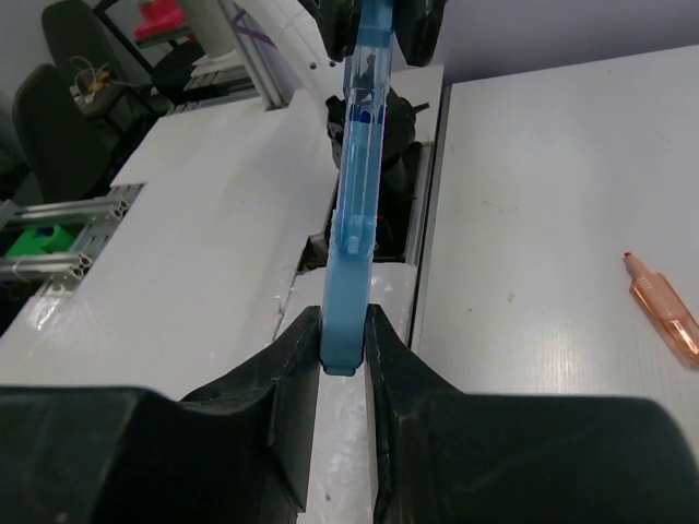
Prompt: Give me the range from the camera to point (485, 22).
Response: It's roughly 626 mm from the lens.

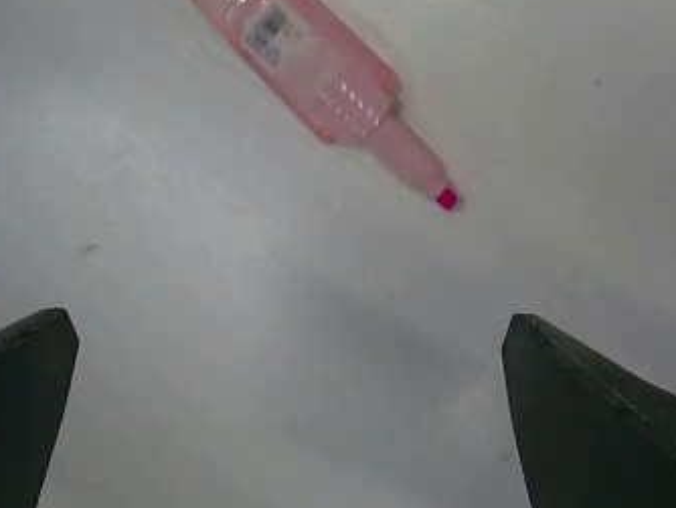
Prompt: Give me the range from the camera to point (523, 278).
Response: It's roughly 226 mm from the lens.

